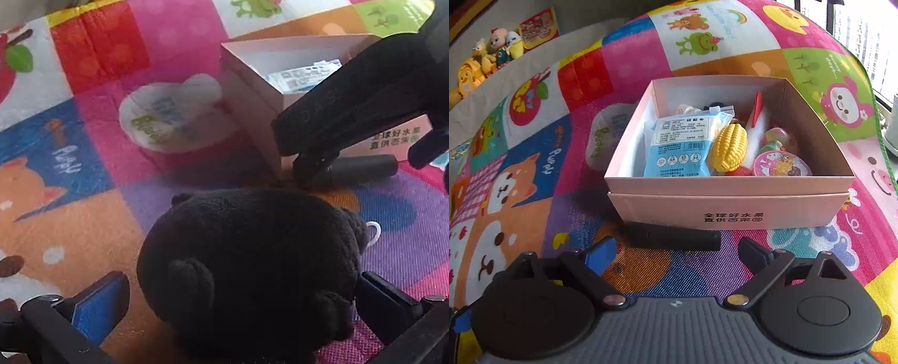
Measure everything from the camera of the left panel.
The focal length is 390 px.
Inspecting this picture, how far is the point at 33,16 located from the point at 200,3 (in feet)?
2.21

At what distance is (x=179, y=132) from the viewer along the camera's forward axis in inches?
15.51

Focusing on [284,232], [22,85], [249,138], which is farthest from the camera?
[22,85]

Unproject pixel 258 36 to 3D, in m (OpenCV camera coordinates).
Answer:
(0.043, -0.187, 0.482)

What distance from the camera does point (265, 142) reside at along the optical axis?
0.32 m

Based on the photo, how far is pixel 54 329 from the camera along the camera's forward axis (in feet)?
0.27

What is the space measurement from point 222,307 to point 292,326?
0.02 meters

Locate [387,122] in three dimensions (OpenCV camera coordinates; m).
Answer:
(0.073, -0.027, 0.166)

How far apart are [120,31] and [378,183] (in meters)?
0.34

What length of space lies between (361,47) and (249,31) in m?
0.14

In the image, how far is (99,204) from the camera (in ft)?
0.95

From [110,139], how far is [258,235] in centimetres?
30.8

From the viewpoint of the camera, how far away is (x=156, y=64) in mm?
452

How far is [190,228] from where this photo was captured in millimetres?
126

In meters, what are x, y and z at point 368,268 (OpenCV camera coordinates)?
(0.081, 0.049, 0.207)

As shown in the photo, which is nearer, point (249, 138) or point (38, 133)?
point (249, 138)

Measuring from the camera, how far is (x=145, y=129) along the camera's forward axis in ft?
1.35

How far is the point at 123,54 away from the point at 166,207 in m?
0.25

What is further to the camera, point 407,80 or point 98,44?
point 98,44

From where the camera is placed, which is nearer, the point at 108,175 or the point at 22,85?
the point at 108,175

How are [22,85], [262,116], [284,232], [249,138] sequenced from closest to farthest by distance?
1. [284,232]
2. [262,116]
3. [249,138]
4. [22,85]

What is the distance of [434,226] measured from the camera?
0.23m

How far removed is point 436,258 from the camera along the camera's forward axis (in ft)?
0.68
